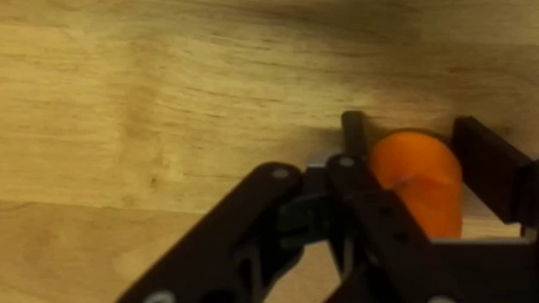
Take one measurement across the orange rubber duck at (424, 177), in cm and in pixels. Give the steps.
True size ≈ 3.7 cm
Opposite edges: (387, 136), (462, 218)
Size in pixels = sqrt((462 - 387)^2 + (218 - 136)^2) = 111 px
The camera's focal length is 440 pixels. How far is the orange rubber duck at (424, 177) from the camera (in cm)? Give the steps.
Depth = focal length * true size / size in pixels = 440 * 3.7 / 111 = 14.7 cm
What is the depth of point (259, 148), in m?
0.177
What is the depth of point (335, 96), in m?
0.168
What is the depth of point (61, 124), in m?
0.182
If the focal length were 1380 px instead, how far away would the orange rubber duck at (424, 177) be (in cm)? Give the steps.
Depth = focal length * true size / size in pixels = 1380 * 3.7 / 111 = 46.0 cm
